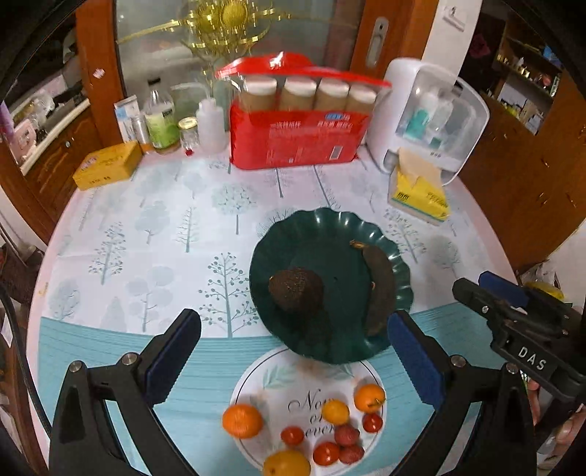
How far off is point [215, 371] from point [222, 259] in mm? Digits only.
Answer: 163
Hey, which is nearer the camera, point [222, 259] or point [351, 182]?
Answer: point [222, 259]
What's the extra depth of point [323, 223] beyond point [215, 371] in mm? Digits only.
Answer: 124
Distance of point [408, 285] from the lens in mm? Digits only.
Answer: 311
